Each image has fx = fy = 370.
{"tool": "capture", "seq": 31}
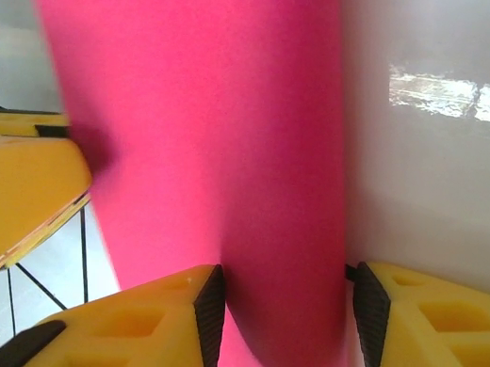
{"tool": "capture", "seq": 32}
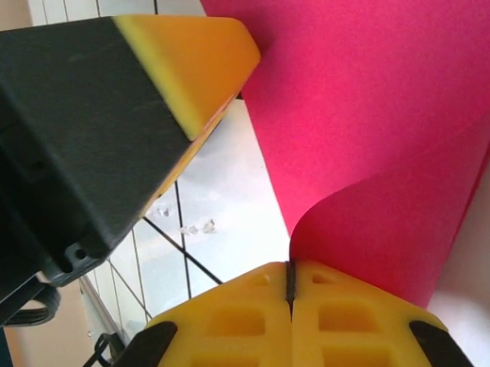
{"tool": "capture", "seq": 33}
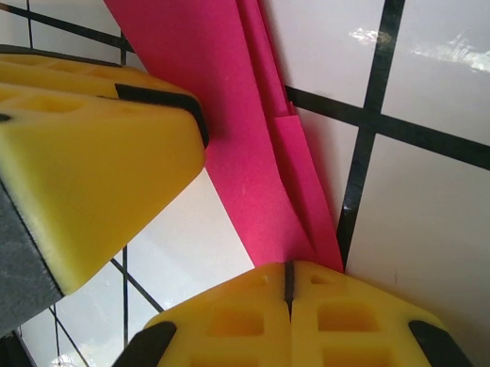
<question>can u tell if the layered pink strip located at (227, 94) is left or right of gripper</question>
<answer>left</answer>
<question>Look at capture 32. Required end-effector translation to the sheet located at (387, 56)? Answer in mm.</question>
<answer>right by 23, up by 51 and forward by 23</answer>
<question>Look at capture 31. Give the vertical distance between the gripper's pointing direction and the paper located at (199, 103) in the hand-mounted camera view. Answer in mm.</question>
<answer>up by 41</answer>
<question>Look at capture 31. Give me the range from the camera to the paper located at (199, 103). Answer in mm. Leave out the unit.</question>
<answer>91</answer>
